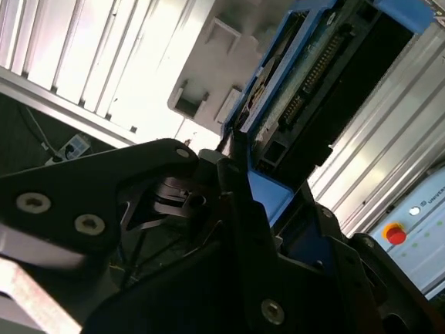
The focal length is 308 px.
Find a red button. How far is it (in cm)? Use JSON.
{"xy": [396, 234], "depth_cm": 50.0}
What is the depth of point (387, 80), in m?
0.438
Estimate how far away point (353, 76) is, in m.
0.113
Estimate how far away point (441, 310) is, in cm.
188.6
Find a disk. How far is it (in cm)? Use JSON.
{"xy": [306, 82], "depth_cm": 12.0}
